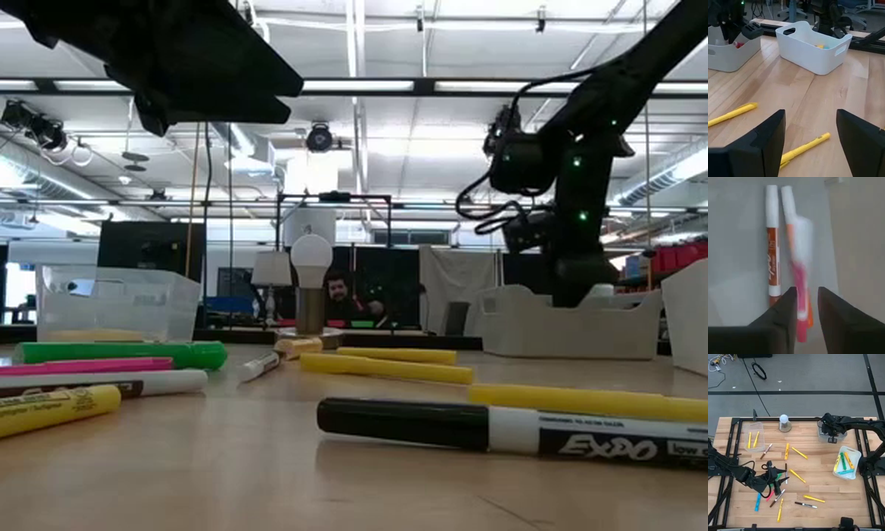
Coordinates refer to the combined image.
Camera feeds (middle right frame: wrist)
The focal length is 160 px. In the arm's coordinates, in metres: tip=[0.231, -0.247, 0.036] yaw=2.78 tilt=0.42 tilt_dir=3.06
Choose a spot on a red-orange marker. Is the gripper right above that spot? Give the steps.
Red-orange marker: pixel (772, 241)
Where the gripper would land: (783, 273)
Gap right in the image ≈ -0.013 m
Gap up in the image ≈ 0.031 m
Image right, in the arm's axes = (cos(yaw), sin(yaw)) = (cos(2.78), sin(2.78)) = (-0.935, 0.354)
Image up, in the arm's axes = (-sin(yaw), cos(yaw)) = (-0.354, -0.935)
Move = gap right · image right + gap up · image up = -0.013 · (-0.935, 0.354) + 0.031 · (-0.354, -0.935) = (0.001, -0.034) m
Goal = tip + move = (0.231, -0.247) + (0.001, -0.034) = (0.232, -0.281) m
Length of the move = √(0.001² + (-0.034)²) = 0.034 m
Lined up (within 0.02 m)? 0.034 ≥ 0.02, so no
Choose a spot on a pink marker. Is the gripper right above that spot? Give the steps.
Pink marker: pixel (802, 270)
Where the gripper would land: (783, 273)
Gap right in the image ≈ 0.017 m
Gap up in the image ≈ 0.002 m
Image right, in the arm's axes = (cos(yaw), sin(yaw)) = (cos(2.78), sin(2.78)) = (-0.935, 0.354)
Image up, in the arm's axes = (-sin(yaw), cos(yaw)) = (-0.354, -0.935)
Move = gap right · image right + gap up · image up = 0.017 · (-0.935, 0.354) + 0.002 · (-0.354, -0.935) = (-0.017, 0.004) m
Goal = tip + move = (0.231, -0.247) + (-0.017, 0.004) = (0.214, -0.243) m
Length of the move = √((-0.017)² + 0.004²) = 0.017 m
Lined up (within 0.02 m)? 0.017 < 0.02, so yes
